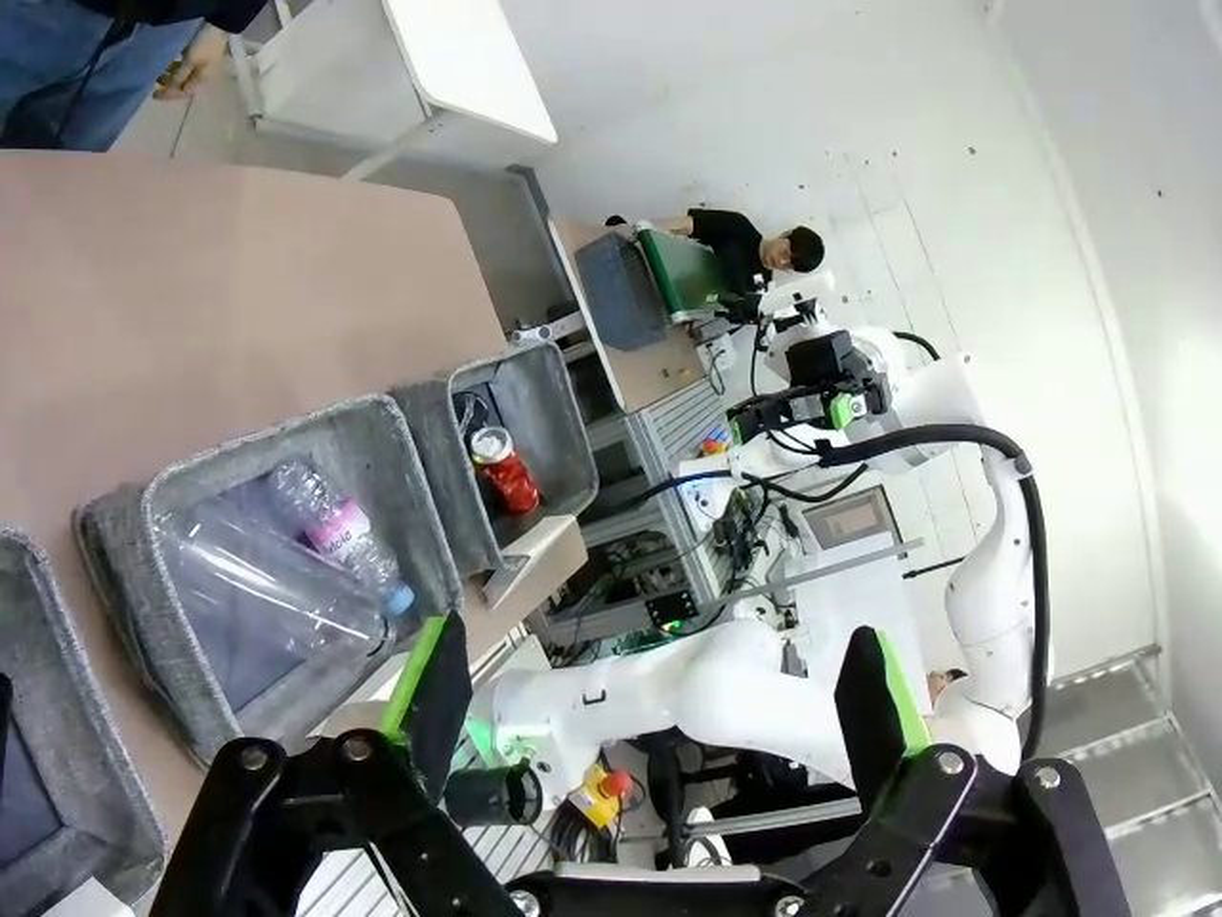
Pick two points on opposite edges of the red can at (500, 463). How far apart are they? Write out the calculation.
True size ≈ 11.9 cm
Opposite edges: (482, 428), (526, 513)
Size in the image = √((526 - 482)² + (513 - 428)²) = 96 px
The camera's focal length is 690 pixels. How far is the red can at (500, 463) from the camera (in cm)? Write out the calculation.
Depth = focal length × true size / size in the image = 690 × 11.9 / 96 = 85.5 cm
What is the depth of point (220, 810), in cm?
7.8
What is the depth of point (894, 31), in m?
2.30
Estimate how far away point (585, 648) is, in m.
2.21
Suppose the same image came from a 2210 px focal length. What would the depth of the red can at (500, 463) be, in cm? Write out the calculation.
Depth = focal length × true size / size in the image = 2210 × 11.9 / 96 = 273.9 cm
